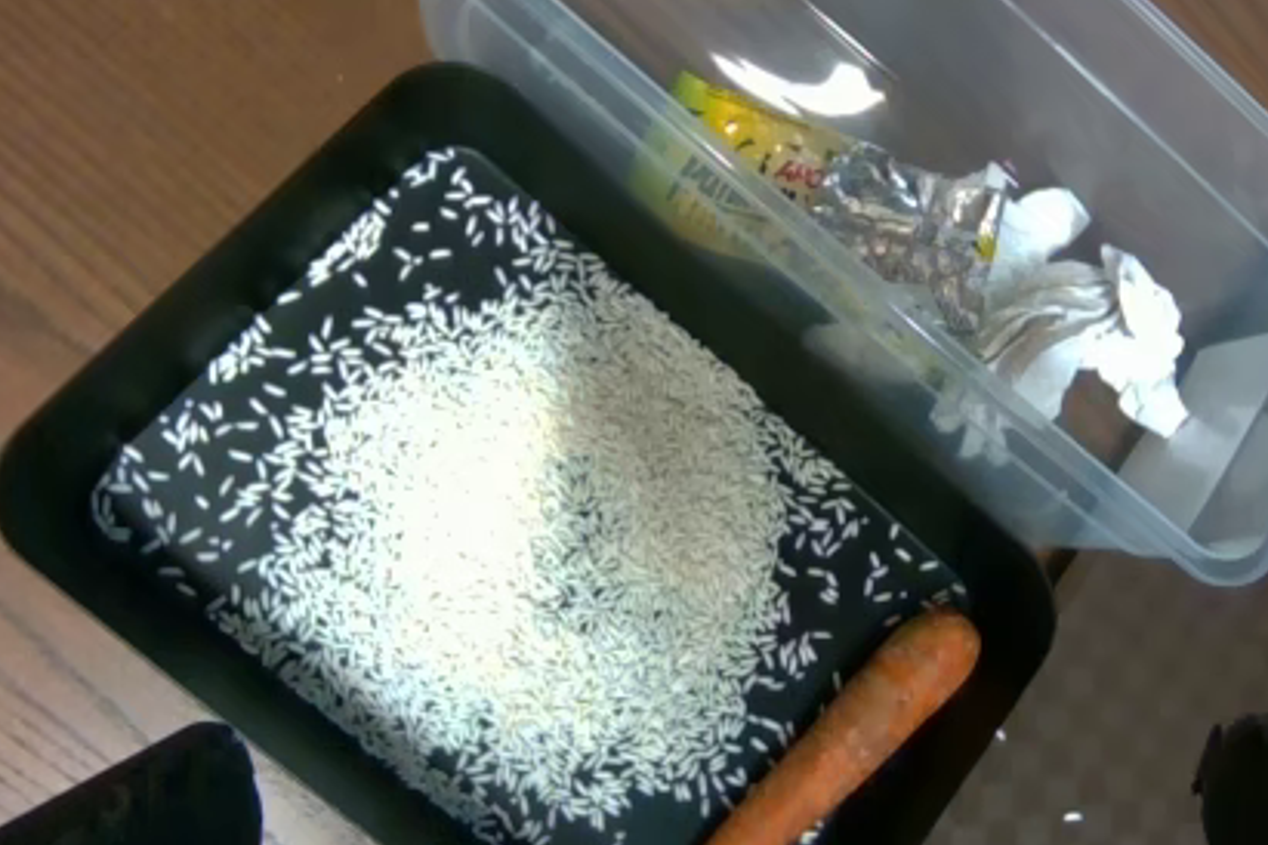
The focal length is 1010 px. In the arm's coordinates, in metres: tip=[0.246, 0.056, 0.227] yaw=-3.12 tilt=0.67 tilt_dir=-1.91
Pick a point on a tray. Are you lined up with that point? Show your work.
Tray: pixel (69, 464)
Where the gripper would land if it went straight down: (520, 641)
Offset right in the picture: about -0.130 m
Offset up in the picture: about 0.051 m
Picture right, in the arm's axes = (cos(yaw), sin(yaw)) = (cos(-3.12), sin(-3.12)) = (-1.000, -0.022)
Picture up, in the arm's axes = (-sin(yaw), cos(yaw)) = (0.022, -1.000)
Move = offset right * picture right + offset up * picture up = -0.130 * (-1.000, -0.022) + 0.051 * (0.022, -1.000) = (0.131, -0.048) m
Target = tip + move = (0.246, 0.056) + (0.131, -0.048) = (0.377, 0.008) m
Length of the move = sqrt(0.131^2 + (-0.048)^2) = 0.140 m
Lined up (within 0.02 m)? 0.140 >= 0.02, so no
